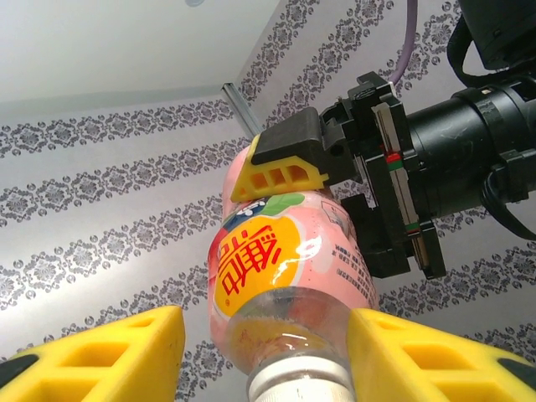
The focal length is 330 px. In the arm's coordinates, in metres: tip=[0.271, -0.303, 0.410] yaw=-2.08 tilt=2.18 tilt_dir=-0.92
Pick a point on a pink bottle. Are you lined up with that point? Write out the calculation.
Pink bottle: pixel (289, 275)
Spot straight below the gripper: (281, 354)
Offset right in the picture ≈ 0.013 m
Offset up in the picture ≈ 0.007 m
Picture right, in the arm's axes = (cos(yaw), sin(yaw)) = (cos(-2.08), sin(-2.08)) = (-0.487, -0.873)
Picture up, in the arm's axes = (-sin(yaw), cos(yaw)) = (0.873, -0.487)
Move = offset right × picture right + offset up × picture up = 0.013 × (-0.487, -0.873) + 0.007 × (0.873, -0.487) = (0.000, -0.015) m
Goal = tip + move = (0.271, -0.303) + (0.000, -0.015) = (0.271, -0.318) m
Length of the move = √(0.000² + (-0.015)²) = 0.015 m
Lined up (within 0.02 m)? 0.015 < 0.02, so yes
